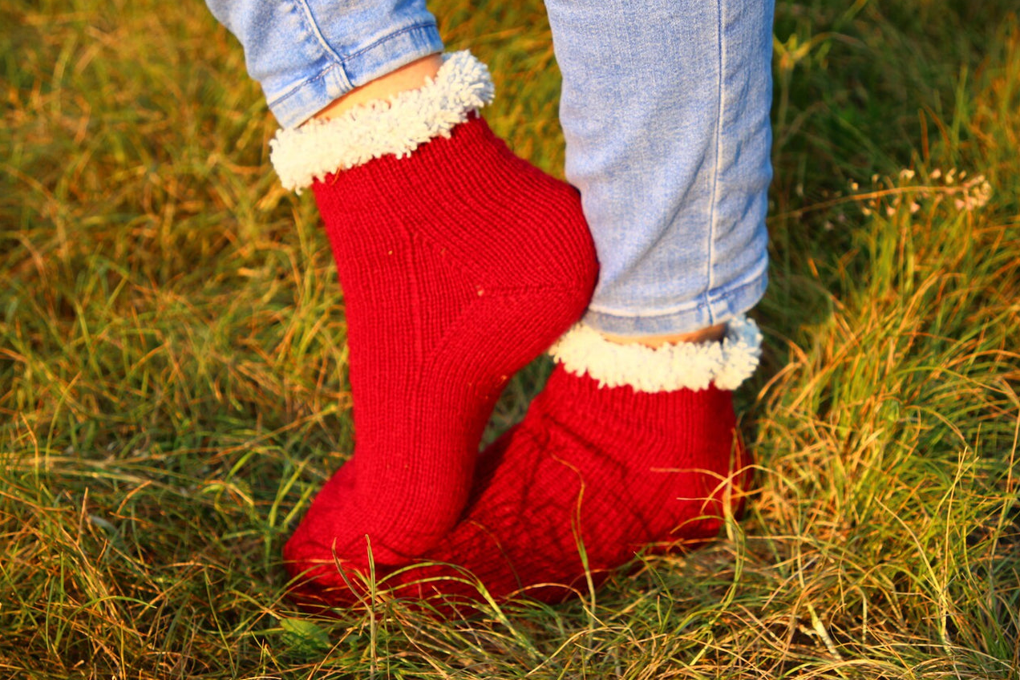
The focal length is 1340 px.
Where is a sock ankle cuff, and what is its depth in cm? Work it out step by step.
Pixel: (382, 125)
Edge pixels: (276, 169), (491, 81)
Apparent size = √((491 − 276)² + (169 − 81)²) = 232 px
Actual size ≈ 11.3 cm
Depth = focal length × actual size / apparent size = 1340 × 11.3 / 232 = 65.3 cm
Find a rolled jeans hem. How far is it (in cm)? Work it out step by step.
Pixel: (687, 315)
Edge pixels: (583, 321), (766, 289)
Apparent size = √((766 − 583)² + (321 − 289)²) = 186 px
Actual size ≈ 9.4 cm
Depth = focal length × actual size / apparent size = 1340 × 9.4 / 186 = 67.7 cm
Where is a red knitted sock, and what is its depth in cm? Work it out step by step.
Pixel: (427, 303)
Edge pixels: (390, 563), (463, 53)
Apparent size = √((463 − 390)² + (563 − 53)²) = 515 px
Actual size ≈ 26.2 cm
Depth = focal length × actual size / apparent size = 1340 × 26.2 / 515 = 68.2 cm
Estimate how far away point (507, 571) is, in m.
0.718
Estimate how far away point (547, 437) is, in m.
0.754
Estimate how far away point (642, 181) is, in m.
0.636
